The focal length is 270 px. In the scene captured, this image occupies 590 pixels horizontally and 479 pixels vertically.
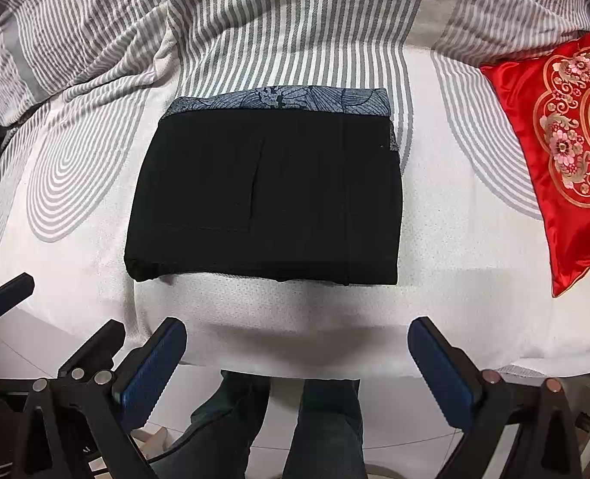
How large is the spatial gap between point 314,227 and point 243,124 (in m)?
0.126

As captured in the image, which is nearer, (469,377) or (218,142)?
(469,377)

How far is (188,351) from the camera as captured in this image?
0.325 m

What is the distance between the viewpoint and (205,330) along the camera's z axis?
30.5cm

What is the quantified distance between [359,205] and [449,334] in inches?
8.21

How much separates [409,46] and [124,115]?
498mm

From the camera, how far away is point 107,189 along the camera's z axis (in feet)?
1.097

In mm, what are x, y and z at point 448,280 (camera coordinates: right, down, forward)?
(181, 47, 276)

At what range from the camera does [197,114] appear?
24.9 cm

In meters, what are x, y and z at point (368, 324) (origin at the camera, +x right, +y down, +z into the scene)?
(0.083, 0.096, 0.284)

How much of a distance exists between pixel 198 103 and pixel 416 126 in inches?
10.63

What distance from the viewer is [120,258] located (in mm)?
323

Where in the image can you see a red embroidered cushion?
[582,145]

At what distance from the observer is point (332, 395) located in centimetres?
47.5

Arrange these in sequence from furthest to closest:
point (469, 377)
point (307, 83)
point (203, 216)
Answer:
point (307, 83)
point (203, 216)
point (469, 377)

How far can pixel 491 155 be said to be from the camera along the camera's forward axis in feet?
0.946

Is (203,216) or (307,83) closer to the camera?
(203,216)

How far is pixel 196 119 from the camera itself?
248 mm
